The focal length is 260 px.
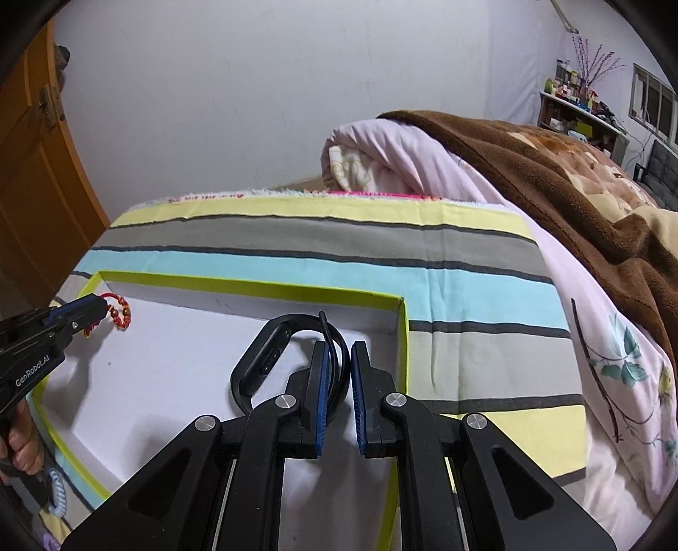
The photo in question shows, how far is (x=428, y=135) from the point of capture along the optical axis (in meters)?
0.38

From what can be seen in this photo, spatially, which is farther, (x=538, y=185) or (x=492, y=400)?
(x=538, y=185)

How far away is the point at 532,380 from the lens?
11.6 centimetres

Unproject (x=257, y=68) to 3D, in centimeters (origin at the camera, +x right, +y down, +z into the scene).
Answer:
(-32.5, -87.8, 74.9)

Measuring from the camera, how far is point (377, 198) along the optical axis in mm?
251

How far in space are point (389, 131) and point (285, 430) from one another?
487mm

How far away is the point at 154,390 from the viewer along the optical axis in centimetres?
13.1

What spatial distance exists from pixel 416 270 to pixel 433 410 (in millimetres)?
101

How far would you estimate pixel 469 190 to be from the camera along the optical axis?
1.020 ft

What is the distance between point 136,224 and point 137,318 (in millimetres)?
202

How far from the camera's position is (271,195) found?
0.896 ft

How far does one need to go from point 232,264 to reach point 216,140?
103.6 centimetres

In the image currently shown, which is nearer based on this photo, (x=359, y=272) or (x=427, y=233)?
(x=359, y=272)

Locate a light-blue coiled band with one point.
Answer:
[56,494]

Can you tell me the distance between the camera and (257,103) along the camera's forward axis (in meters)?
0.87

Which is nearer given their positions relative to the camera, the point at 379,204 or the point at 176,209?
the point at 379,204

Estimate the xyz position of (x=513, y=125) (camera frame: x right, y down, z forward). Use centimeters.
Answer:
(48.0, -43.2, 48.7)

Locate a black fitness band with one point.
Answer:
(264, 356)

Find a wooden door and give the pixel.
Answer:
(37,170)

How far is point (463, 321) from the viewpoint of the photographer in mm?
150
